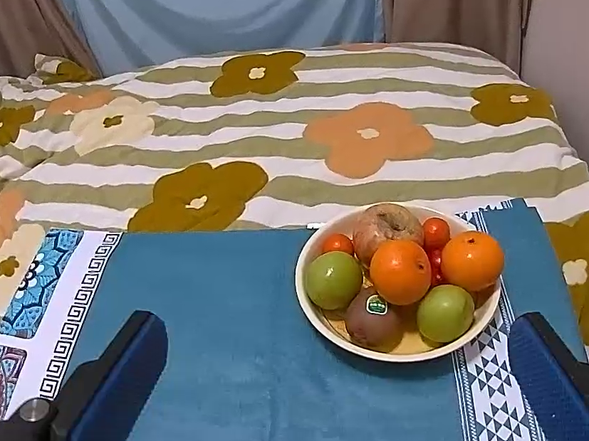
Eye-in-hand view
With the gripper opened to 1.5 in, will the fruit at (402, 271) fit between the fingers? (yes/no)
No.
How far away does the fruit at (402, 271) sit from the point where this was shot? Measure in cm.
Around 36.0 cm.
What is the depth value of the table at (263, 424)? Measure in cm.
Around 33.5 cm.
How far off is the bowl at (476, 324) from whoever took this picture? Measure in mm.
Around 369 mm.
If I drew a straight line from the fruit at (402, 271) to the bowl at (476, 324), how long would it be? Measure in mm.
Around 90 mm.
